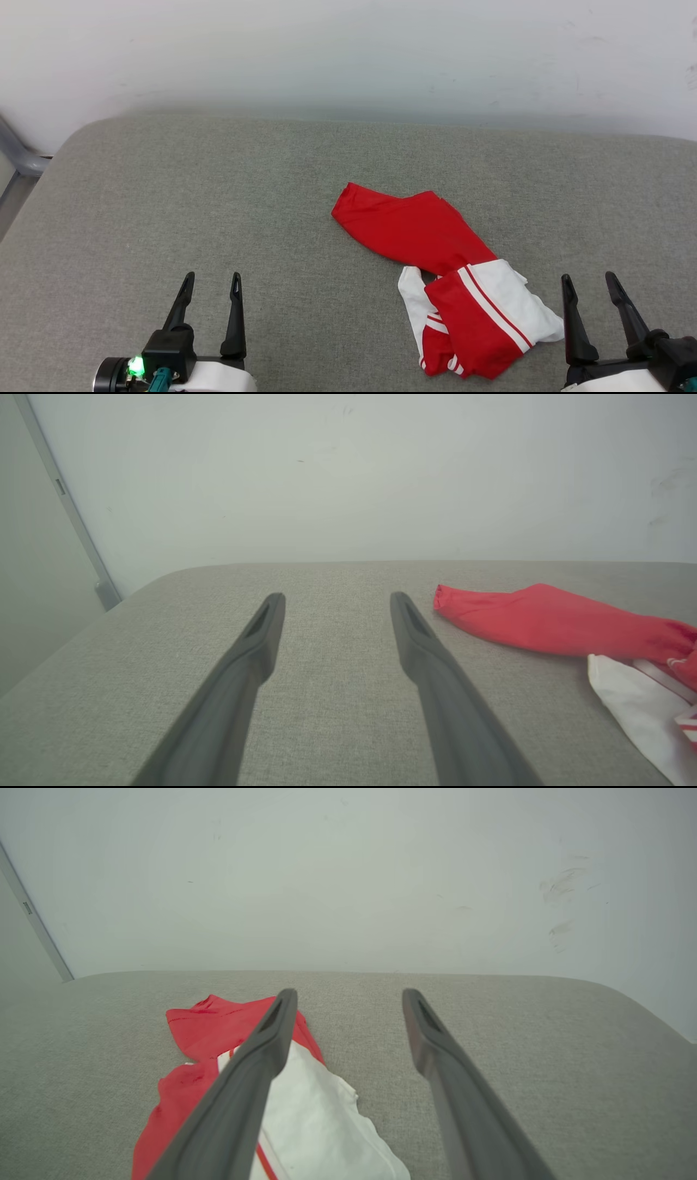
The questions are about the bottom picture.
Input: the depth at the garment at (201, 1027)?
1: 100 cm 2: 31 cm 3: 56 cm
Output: 2: 31 cm
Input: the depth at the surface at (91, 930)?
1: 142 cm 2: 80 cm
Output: 2: 80 cm
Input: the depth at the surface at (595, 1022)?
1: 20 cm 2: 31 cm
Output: 2: 31 cm
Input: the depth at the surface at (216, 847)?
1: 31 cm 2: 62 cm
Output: 2: 62 cm
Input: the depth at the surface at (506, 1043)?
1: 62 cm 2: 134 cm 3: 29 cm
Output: 3: 29 cm
